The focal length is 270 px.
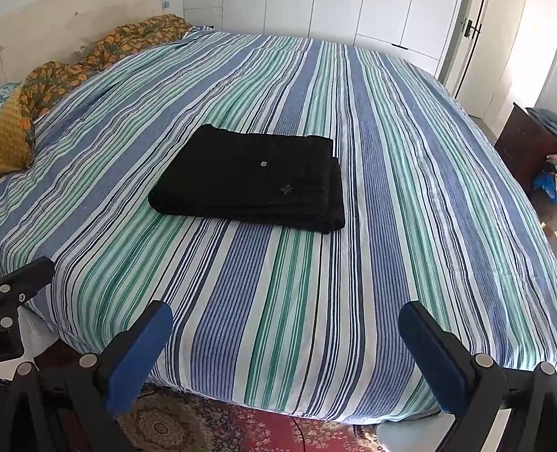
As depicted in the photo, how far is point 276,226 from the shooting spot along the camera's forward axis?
16.45 inches

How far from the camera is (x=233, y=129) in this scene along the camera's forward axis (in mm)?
592

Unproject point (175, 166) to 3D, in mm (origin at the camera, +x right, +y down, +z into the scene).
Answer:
(-192, -111, 463)

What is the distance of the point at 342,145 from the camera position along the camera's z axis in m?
0.571

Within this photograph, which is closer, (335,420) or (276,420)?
(335,420)

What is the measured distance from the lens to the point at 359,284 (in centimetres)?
34.8

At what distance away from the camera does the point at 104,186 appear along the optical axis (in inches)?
17.63

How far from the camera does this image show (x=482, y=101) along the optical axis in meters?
2.128

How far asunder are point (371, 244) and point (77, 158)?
67.3 centimetres

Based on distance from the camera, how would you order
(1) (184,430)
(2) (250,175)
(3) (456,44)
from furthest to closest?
(3) (456,44)
(1) (184,430)
(2) (250,175)

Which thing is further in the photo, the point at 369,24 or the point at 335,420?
the point at 369,24

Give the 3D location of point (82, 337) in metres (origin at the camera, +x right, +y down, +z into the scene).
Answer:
(-0.291, 0.165, 0.290)

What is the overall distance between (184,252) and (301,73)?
86.8cm

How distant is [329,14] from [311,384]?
245.7 cm

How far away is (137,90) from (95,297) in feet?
2.436

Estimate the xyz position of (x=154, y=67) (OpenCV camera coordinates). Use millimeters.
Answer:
(-516, -653, 869)

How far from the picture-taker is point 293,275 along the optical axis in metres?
0.353

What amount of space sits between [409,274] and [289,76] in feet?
2.744

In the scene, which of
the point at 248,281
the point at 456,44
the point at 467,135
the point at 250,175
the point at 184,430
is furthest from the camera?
the point at 456,44

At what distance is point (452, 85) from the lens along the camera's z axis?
6.510ft

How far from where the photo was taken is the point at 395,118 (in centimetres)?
70.0

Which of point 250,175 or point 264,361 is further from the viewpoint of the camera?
point 250,175

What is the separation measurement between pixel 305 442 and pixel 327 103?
0.960m
